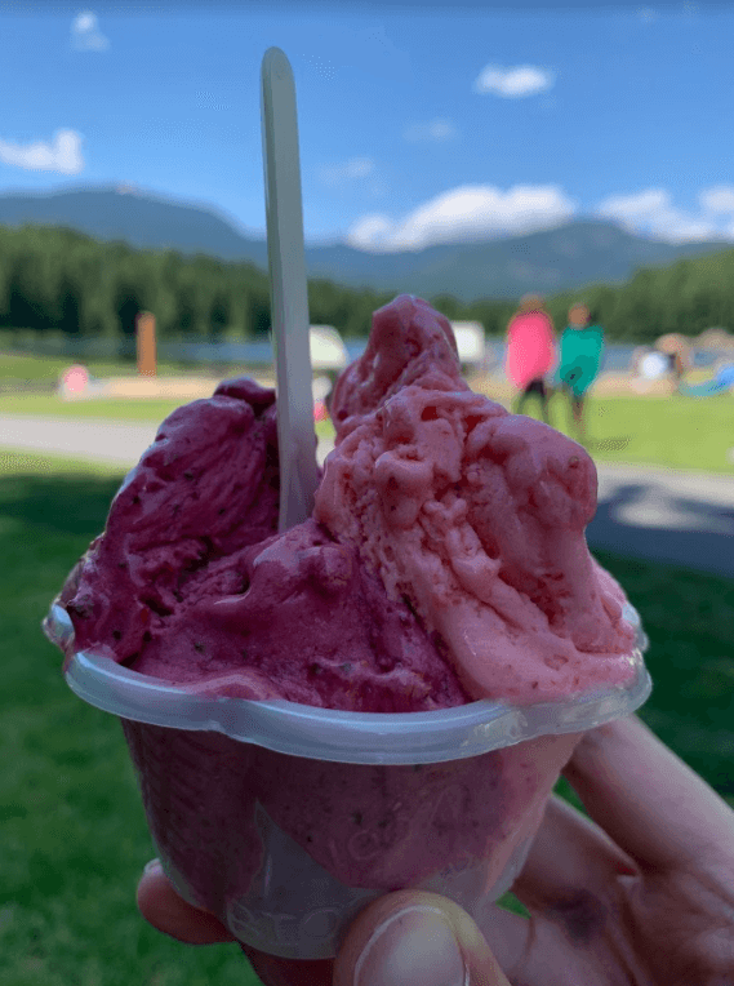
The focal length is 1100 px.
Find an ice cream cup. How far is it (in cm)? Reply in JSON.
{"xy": [338, 794], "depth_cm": 17.6}
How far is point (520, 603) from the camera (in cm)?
17.9
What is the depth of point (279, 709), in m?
0.168
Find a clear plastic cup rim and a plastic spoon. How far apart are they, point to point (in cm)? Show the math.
Clear plastic cup rim: at (333, 722), depth ≈ 16.7 cm
Plastic spoon: at (288, 292), depth ≈ 19.5 cm
Difference across the image ≈ 7.1 cm
Depth difference = 19.5 - 16.7 = 2.8 cm
Distance = sqrt(difference across the image^2 + depth difference^2) = sqrt(7.1^2 + 2.8^2) = 7.6 cm
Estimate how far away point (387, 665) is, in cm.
17.5
